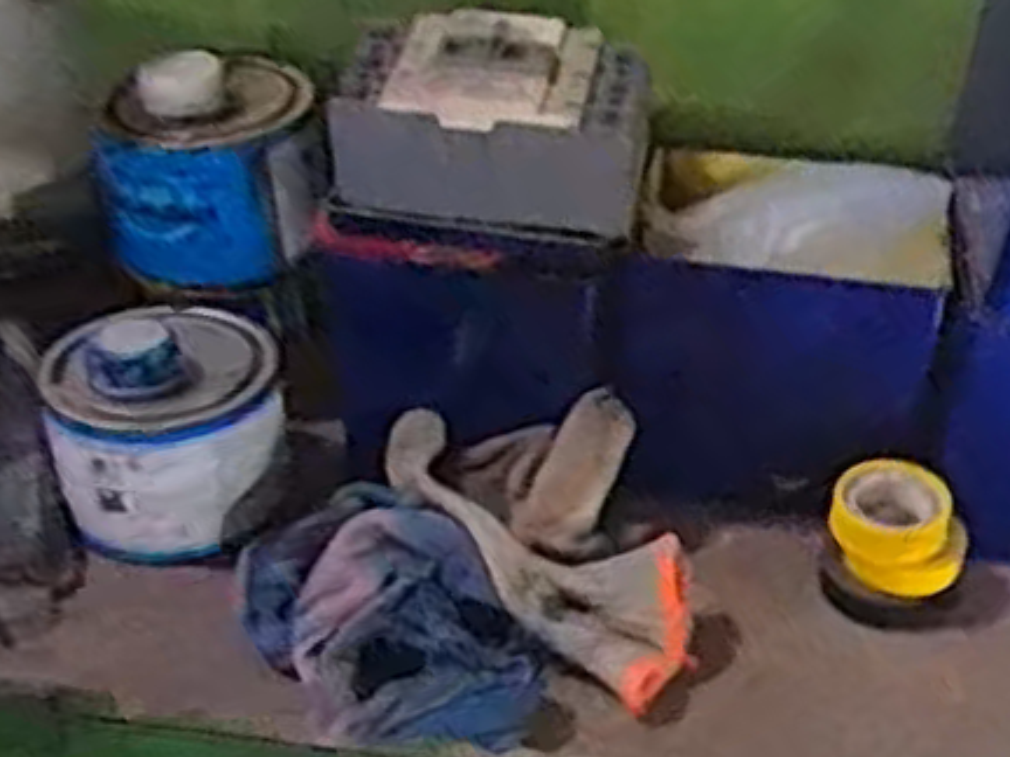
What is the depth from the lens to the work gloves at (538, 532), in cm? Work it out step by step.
Edge pixels: (407, 410), (667, 687)
True size across the line of sight ≈ 16.9 cm
Apparent size = √((667 − 407)² + (687 − 410)²) = 380 px
Focal length ≈ 1540 px
Distance = focal length × true size ÷ apparent size = 1540 × 16.9 ÷ 380 = 68.5 cm
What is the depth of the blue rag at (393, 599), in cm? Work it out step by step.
Edge pixels: (250, 641), (541, 641)
True size across the line of sight ≈ 12.4 cm
Apparent size = 541 − 250 = 291 px
Distance = focal length × true size ÷ apparent size = 1540 × 12.4 ÷ 291 = 65.6 cm
